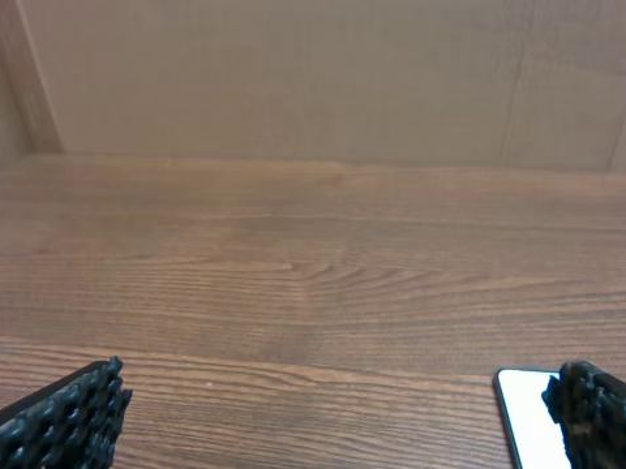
How far does the TCP still need to travel forward to reach the level of the phone in mm? Digits only.
Answer: 106
What planar nudge makes the fingers point straight at the phone in mm?
Answer: 128 to the right, then 149 down
